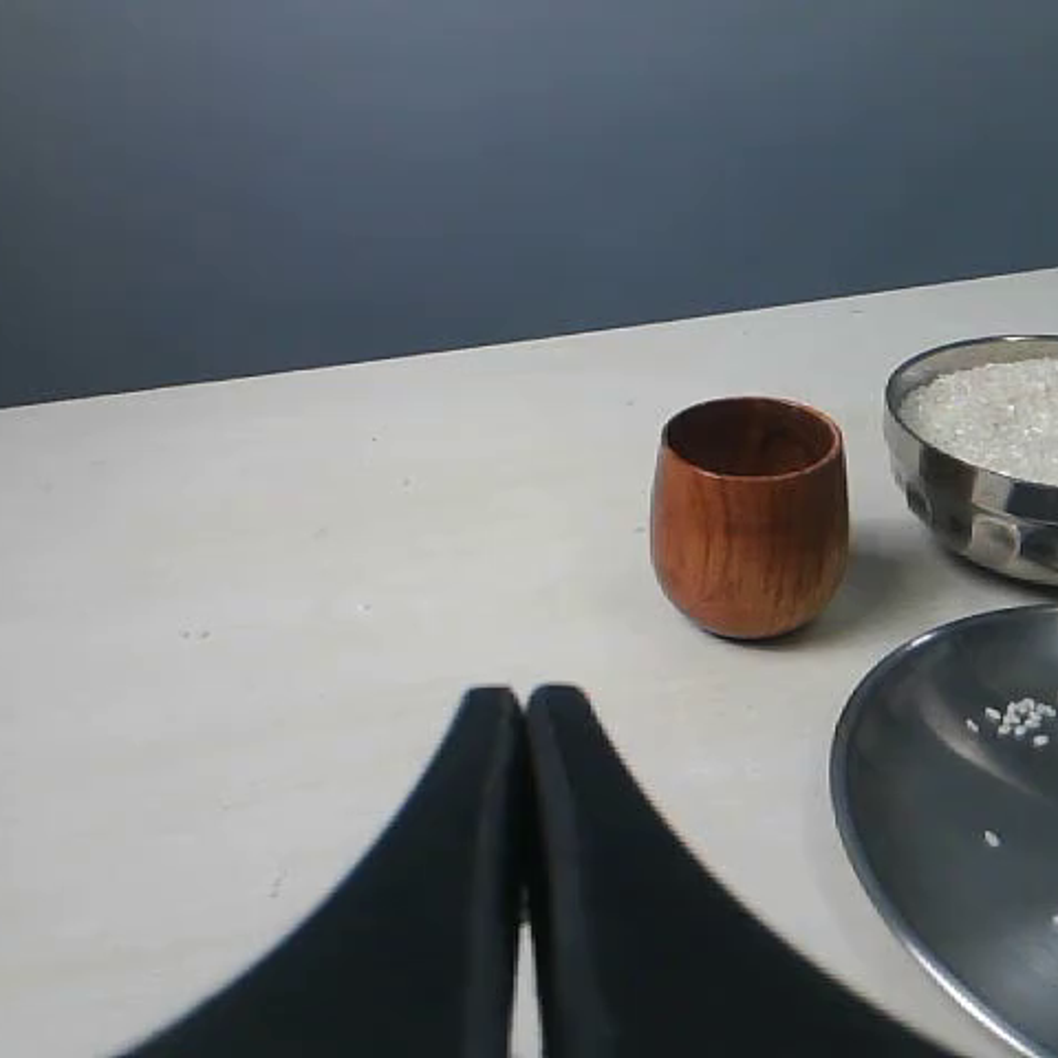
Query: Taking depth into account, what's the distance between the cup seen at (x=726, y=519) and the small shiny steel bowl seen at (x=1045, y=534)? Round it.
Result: 5 inches.
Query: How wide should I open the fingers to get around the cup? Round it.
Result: 3 inches.
